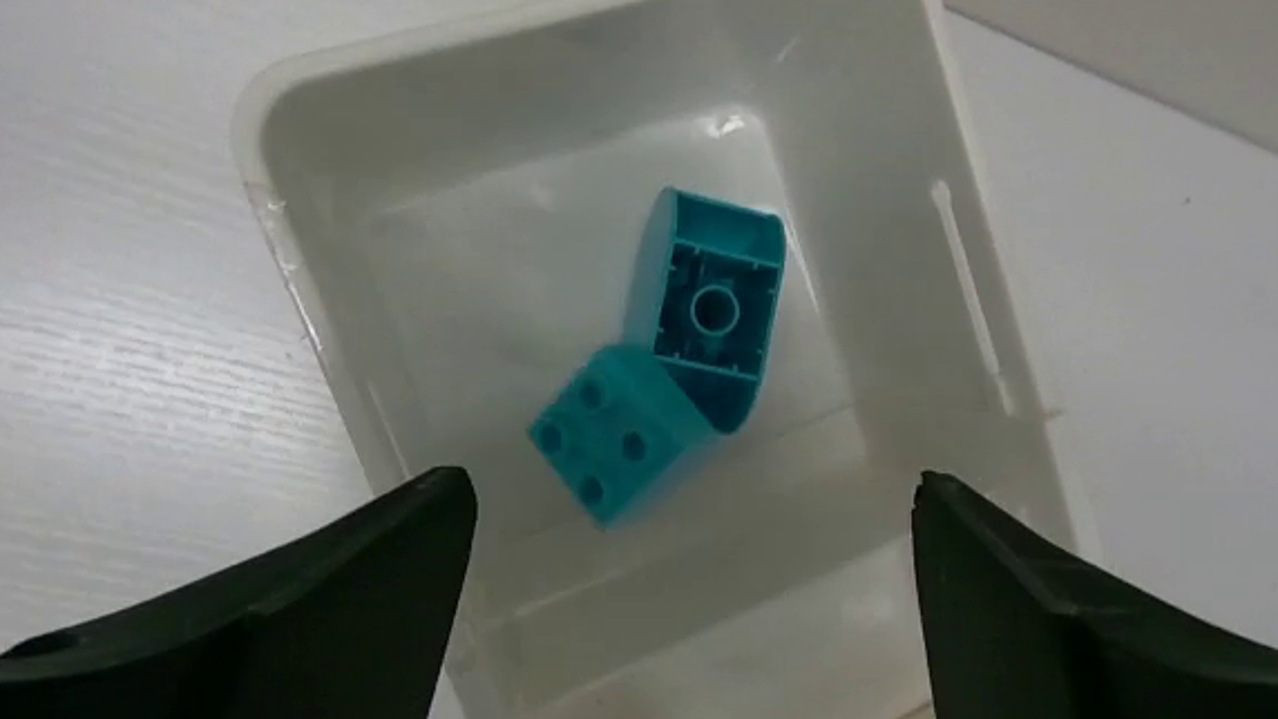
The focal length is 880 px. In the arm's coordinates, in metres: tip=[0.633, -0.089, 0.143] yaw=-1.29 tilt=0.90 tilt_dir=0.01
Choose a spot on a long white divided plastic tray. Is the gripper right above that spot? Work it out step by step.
Long white divided plastic tray: at (695, 693)
Where the gripper would land: (597, 455)
Gap right in the picture ≈ 0.041 m
Gap up in the picture ≈ -0.081 m
Picture right, in the arm's axes = (cos(yaw), sin(yaw)) = (cos(-1.29), sin(-1.29)) = (0.277, -0.961)
Picture up, in the arm's axes = (-sin(yaw), cos(yaw)) = (0.961, 0.277)
Move = gap right × picture right + gap up × picture up = 0.041 × (0.277, -0.961) + (-0.081) × (0.961, 0.277) = (-0.066, -0.062) m
Target = tip + move = (0.633, -0.089) + (-0.066, -0.062) = (0.567, -0.151) m
Distance to move = √((-0.066)² + (-0.062)²) = 0.091 m
Lined up (within 0.02 m)? 0.091 ≥ 0.02, so no
